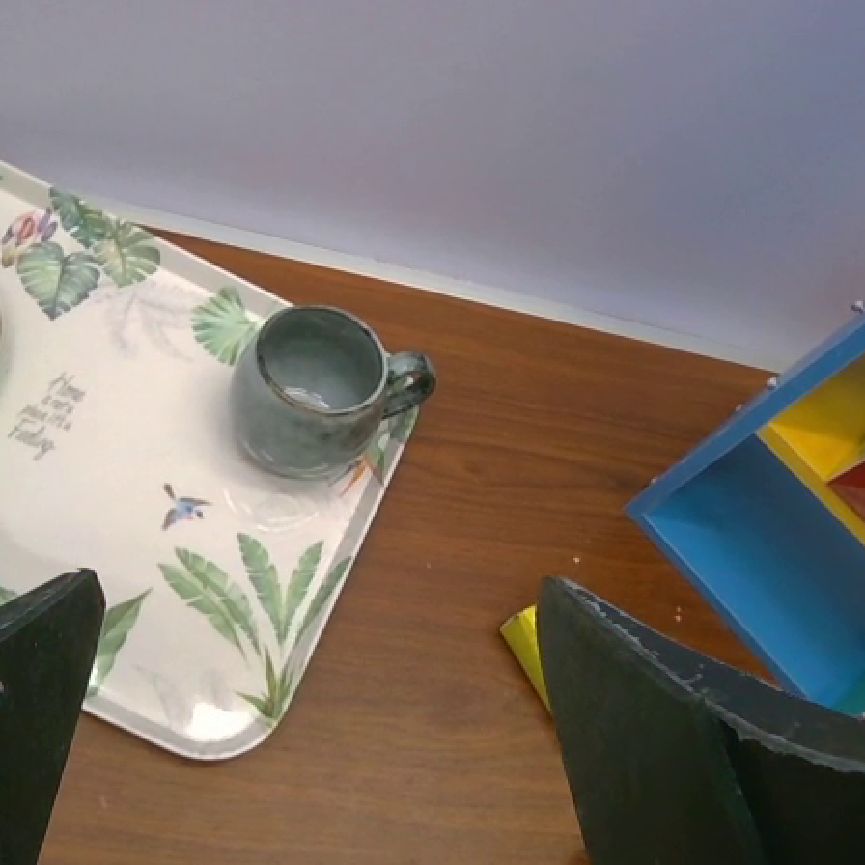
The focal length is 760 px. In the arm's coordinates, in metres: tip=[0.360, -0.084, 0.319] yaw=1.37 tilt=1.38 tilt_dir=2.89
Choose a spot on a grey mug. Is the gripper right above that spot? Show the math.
Grey mug: at (317, 385)
Spot straight below the gripper: (206, 794)
Offset right in the picture ~ 0.044 m
Offset up in the picture ~ 0.239 m
Picture right, in the arm's axes = (cos(yaw), sin(yaw)) = (cos(1.37), sin(1.37)) = (0.199, 0.980)
Picture up, in the arm's axes = (-sin(yaw), cos(yaw)) = (-0.980, 0.199)
Move = offset right * picture right + offset up * picture up = 0.044 * (0.199, 0.980) + 0.239 * (-0.980, 0.199) = (-0.225, 0.091) m
Target = tip + move = (0.360, -0.084) + (-0.225, 0.091) = (0.135, 0.007) m
Distance to move = sqrt((-0.225)**2 + 0.091**2) = 0.243 m
Lined up (within 0.02 m)? 0.243 >= 0.02, so no
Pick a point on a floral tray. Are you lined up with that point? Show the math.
Floral tray: at (89, 454)
Spot straight below the gripper: (206, 794)
Offset right in the picture ~ -0.091 m
Offset up in the picture ~ 0.193 m
Picture right, in the arm's axes = (cos(yaw), sin(yaw)) = (cos(1.37), sin(1.37)) = (0.199, 0.980)
Picture up, in the arm's axes = (-sin(yaw), cos(yaw)) = (-0.980, 0.199)
Move = offset right * picture right + offset up * picture up = -0.091 * (0.199, 0.980) + 0.193 * (-0.980, 0.199) = (-0.207, -0.051) m
Target = tip + move = (0.360, -0.084) + (-0.207, -0.051) = (0.153, -0.135) m
Distance to move = sqrt((-0.207)**2 + (-0.051)**2) = 0.213 m
Lined up (within 0.02 m)? 0.213 >= 0.02, so no
